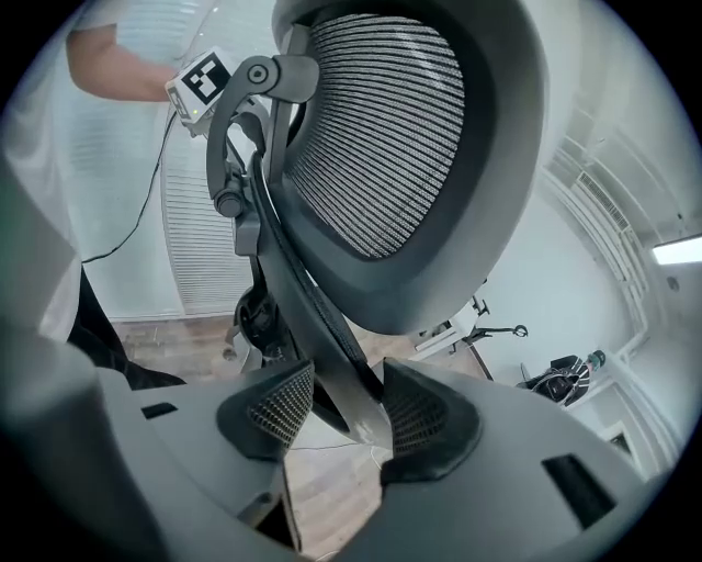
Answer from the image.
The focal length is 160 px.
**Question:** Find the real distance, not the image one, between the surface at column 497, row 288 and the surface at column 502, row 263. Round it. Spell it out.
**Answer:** forty centimetres

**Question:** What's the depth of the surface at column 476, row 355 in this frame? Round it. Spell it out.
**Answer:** two hundred forty centimetres

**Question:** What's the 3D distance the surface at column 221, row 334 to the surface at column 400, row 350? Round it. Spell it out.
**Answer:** one hundred sixty-one centimetres

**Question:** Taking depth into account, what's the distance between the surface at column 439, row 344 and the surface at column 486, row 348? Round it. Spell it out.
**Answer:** two hundred twenty-one centimetres

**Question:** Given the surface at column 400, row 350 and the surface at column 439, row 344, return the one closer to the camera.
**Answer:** the surface at column 439, row 344

